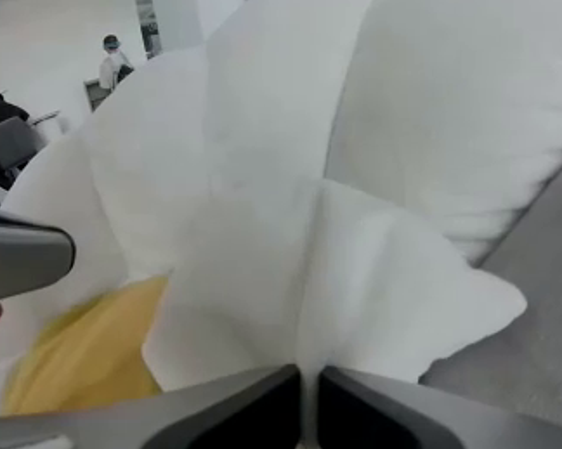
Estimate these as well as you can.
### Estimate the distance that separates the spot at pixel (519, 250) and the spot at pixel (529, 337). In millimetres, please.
It comes to 50 millimetres.

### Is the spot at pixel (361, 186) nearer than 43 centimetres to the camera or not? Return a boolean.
true

